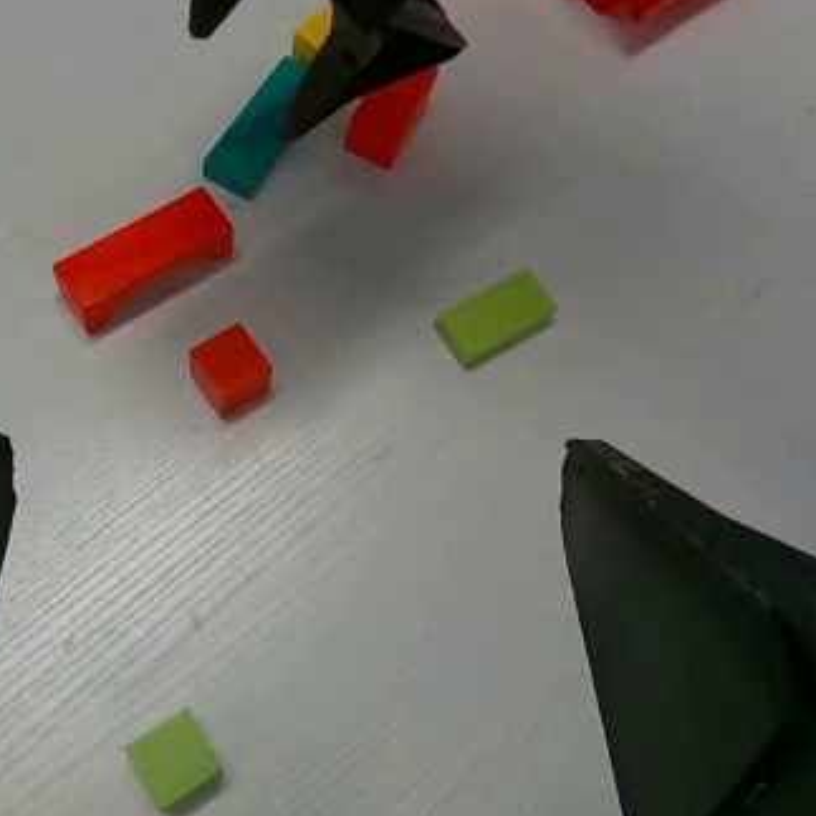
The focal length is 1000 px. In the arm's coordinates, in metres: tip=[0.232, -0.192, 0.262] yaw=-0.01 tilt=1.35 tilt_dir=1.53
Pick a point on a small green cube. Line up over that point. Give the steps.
Small green cube: pixel (173, 756)
Where the gripper would land: (217, 686)
Error right in the image ≈ -0.015 m
Error up in the image ≈ -0.026 m
Image right, in the arm's axes = (cos(yaw), sin(yaw)) = (cos(-0.01), sin(-0.01)) = (1.000, -0.010)
Image up, in the arm's axes = (-sin(yaw), cos(yaw)) = (0.010, 1.000)
Move = error right * image right + error up * image up = -0.015 * (1.000, -0.010) + (-0.026) * (0.010, 1.000) = (-0.015, -0.026) m
New position = tip + move = (0.232, -0.192) + (-0.015, -0.026) = (0.217, -0.218) m
Length of the move = sqrt((-0.015)^2 + (-0.026)^2) = 0.030 m
Lined up before moving (within 0.02 m)? 0.030 >= 0.02, so no
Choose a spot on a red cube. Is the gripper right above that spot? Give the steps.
Red cube: pixel (231, 370)
Where the gripper would land: (217, 686)
Error right in the image ≈ -0.001 m
Error up in the image ≈ 0.119 m
Image right, in the arm's axes = (cos(yaw), sin(yaw)) = (cos(-0.01), sin(-0.01)) = (1.000, -0.010)
Image up, in the arm's axes = (-sin(yaw), cos(yaw)) = (0.010, 1.000)
Move = error right * image right + error up * image up = -0.001 * (1.000, -0.010) + 0.119 * (0.010, 1.000) = (0.000, 0.119) m
New position = tip + move = (0.232, -0.192) + (0.000, 0.119) = (0.232, -0.073) m
Length of the move = sqrt(0.000^2 + 0.119^2) = 0.119 m
Lined up (within 0.02 m)? 0.119 >= 0.02, so no
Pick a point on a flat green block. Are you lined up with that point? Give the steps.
Flat green block: pixel (496, 317)
Where the gripper would land: (217, 686)
Error right in the image ≈ 0.114 m
Error up in the image ≈ 0.157 m
Image right, in the arm's axes = (cos(yaw), sin(yaw)) = (cos(-0.01), sin(-0.01)) = (1.000, -0.010)
Image up, in the arm's axes = (-sin(yaw), cos(yaw)) = (0.010, 1.000)
Move = error right * image right + error up * image up = 0.114 * (1.000, -0.010) + 0.157 * (0.010, 1.000) = (0.116, 0.156) m
New position = tip + move = (0.232, -0.192) + (0.116, 0.156) = (0.348, -0.036) m
Length of the move = sqrt(0.116^2 + 0.156^2) = 0.194 m
Lined up (within 0.02 m)? 0.194 >= 0.02, so no
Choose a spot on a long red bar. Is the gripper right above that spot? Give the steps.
Long red bar: pixel (140, 261)
Where the gripper would land: (217, 686)
Error right in the image ≈ -0.042 m
Error up in the image ≈ 0.168 m
Image right, in the arm's axes = (cos(yaw), sin(yaw)) = (cos(-0.01), sin(-0.01)) = (1.000, -0.010)
Image up, in the arm's axes = (-sin(yaw), cos(yaw)) = (0.010, 1.000)
Move = error right * image right + error up * image up = -0.042 * (1.000, -0.010) + 0.168 * (0.010, 1.000) = (-0.040, 0.168) m
New position = tip + move = (0.232, -0.192) + (-0.040, 0.168) = (0.192, -0.024) m
Length of the move = sqrt((-0.040)^2 + 0.168^2) = 0.173 m
Lined up (within 0.02 m)? 0.173 >= 0.02, so no
